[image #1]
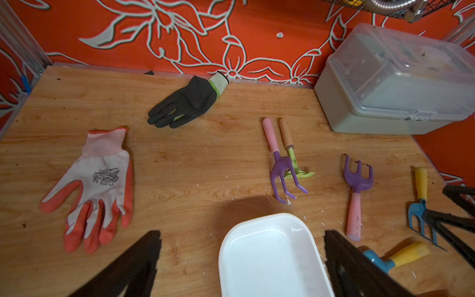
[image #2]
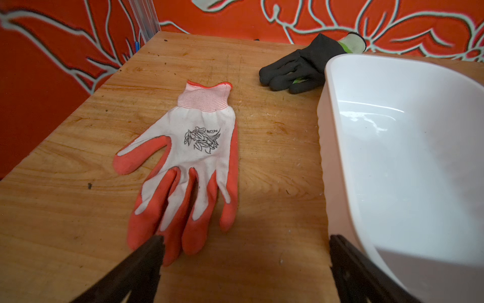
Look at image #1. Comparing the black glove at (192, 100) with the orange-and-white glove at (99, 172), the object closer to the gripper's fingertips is the orange-and-white glove.
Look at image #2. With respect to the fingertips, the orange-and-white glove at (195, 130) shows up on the left side of the frame.
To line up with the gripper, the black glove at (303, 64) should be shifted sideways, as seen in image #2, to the left.
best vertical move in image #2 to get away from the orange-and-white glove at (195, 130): down
